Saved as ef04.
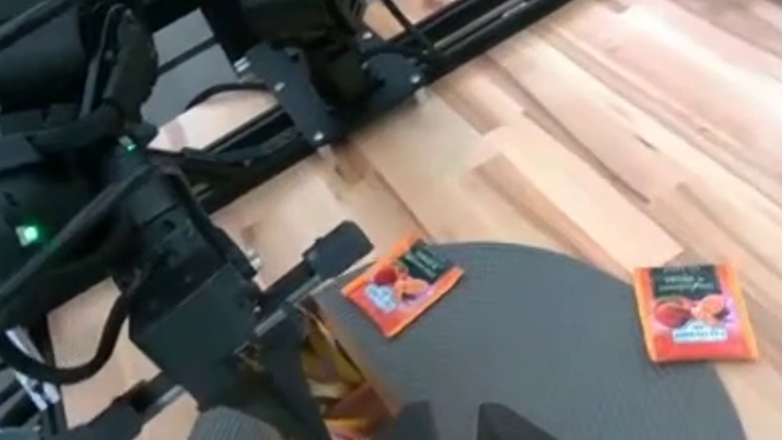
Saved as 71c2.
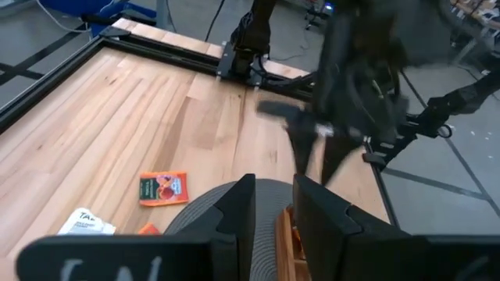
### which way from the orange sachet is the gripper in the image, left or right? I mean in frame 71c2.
right

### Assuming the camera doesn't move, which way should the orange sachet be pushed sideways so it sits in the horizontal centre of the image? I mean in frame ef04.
left

